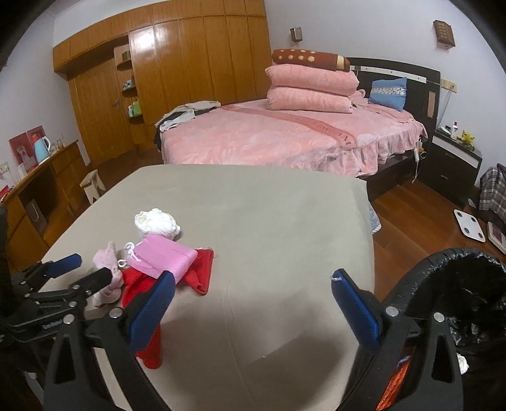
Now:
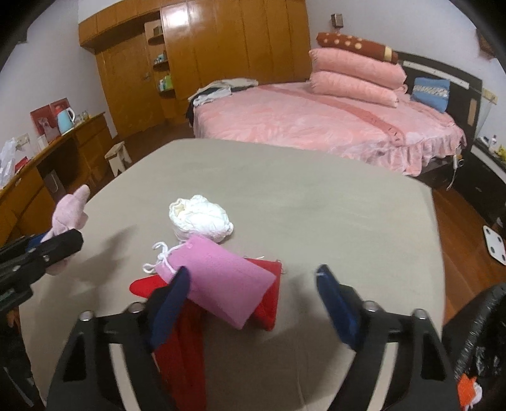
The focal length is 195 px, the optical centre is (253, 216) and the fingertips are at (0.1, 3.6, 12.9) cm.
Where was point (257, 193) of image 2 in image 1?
[202, 204]
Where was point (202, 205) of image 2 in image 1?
[157, 214]
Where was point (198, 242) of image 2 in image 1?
[152, 238]
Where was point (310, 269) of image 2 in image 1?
[239, 253]
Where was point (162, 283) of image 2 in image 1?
[131, 270]
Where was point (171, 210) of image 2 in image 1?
[136, 219]
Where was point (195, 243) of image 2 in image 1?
[150, 238]
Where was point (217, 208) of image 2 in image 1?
[167, 215]
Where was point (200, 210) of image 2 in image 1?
[155, 217]
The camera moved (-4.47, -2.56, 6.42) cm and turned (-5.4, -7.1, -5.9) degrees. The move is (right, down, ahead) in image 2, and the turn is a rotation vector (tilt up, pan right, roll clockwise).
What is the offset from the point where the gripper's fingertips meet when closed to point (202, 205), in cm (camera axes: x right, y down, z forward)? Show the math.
Same point in image 1: (157, 214)
Lens distortion: too large to triangulate
Depth by eye ≈ 16.8 cm
Right of the camera = (x - centre x) × depth / focal length = (202 - 253) × 16.8 / 195 = -4.4 cm
Down from the camera = (y - centre y) × depth / focal length = (205 - 216) × 16.8 / 195 = -0.9 cm
From the fingertips = (right, down, depth) - fingertips = (-4.4, -0.9, 16.8) - (0.1, 3.6, 12.9) = (-4.5, -4.5, 3.9) cm
Between the fingers? no
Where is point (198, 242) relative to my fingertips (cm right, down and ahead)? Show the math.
Same point in image 1: (152, 238)
Lens distortion: noticeable, but triangulation still works here
With the camera's turn undone = (152, 238) rotated by (5.4, 7.1, 5.9) degrees = (181, 210)
Parallax in y = 210 - 242 = -32 px
Pixels from centre = 210 - 216 = -6 px
Depth = (focal length × move down - pixels from centre × move ahead) / parallax = (195 × (-2.56) - (-6) × 6.42) / (-32) = (-499.2 - (-38.52)) / (-32) = -460.68 / (-32) = 14.4 cm
Right of the camera ≈ -4.2 cm
Down from the camera ≈ 2.0 cm
From the fingertips = (right, down, depth) - fingertips = (-4.2, 2.0, 14.4) - (0.1, 3.6, 12.9) = (-4.3, -1.6, 1.5) cm
Between the fingers? no
